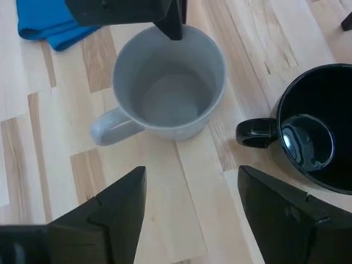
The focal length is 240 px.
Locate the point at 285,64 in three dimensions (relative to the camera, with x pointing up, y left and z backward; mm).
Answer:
(85, -139, -304)

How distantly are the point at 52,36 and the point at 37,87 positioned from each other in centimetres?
7.5

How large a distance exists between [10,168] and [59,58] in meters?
0.163

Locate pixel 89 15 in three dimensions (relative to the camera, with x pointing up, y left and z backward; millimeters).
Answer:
(63, 47, -127)

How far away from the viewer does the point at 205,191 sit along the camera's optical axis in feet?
0.912

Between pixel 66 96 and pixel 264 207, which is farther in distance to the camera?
pixel 66 96

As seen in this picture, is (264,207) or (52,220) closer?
(264,207)

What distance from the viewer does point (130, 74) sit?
0.239 m

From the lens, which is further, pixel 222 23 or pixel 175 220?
pixel 222 23

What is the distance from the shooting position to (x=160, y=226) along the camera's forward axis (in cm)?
27.3

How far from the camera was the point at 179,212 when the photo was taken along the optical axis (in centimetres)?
27.5

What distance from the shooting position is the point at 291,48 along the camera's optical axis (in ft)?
1.012

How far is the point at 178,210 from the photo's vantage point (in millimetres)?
275

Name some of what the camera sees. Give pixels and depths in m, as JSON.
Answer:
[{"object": "handle", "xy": [110, 128], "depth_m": 0.210}, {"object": "black mug", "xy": [333, 128], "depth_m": 0.268}]

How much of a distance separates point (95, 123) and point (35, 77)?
0.602 feet

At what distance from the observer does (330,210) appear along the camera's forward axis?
65mm

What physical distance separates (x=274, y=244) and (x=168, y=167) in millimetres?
214

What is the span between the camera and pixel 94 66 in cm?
32.3
